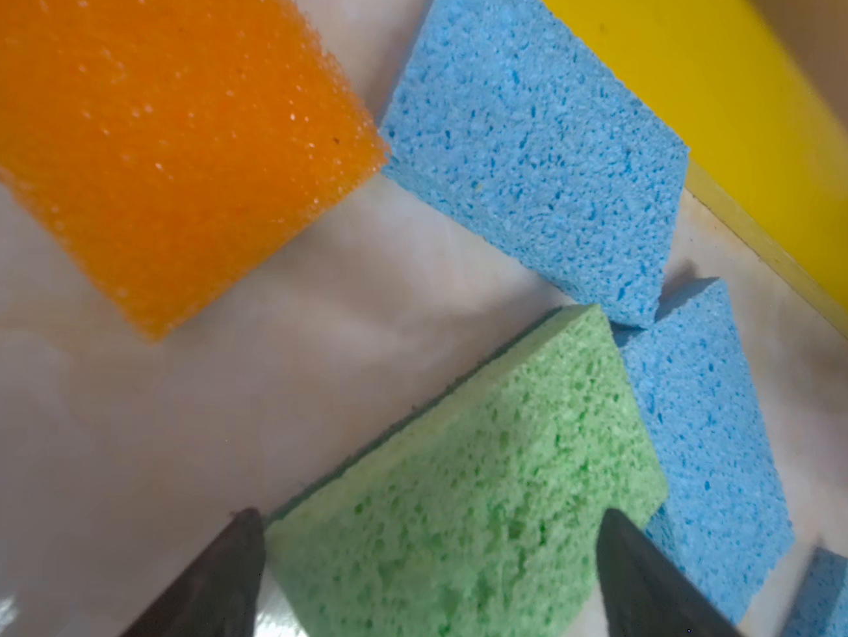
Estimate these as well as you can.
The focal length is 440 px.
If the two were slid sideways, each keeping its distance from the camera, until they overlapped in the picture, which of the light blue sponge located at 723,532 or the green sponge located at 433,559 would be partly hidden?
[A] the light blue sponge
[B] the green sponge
[A]
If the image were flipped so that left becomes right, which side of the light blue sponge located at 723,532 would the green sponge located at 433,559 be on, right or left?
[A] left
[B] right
[B]
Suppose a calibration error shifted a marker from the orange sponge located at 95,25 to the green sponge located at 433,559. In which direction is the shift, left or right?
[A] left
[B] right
[B]
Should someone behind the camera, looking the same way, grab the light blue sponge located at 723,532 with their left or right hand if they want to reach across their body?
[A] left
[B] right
[A]
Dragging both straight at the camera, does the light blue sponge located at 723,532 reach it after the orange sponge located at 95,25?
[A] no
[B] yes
[B]
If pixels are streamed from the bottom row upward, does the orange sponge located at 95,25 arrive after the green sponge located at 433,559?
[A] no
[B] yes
[B]
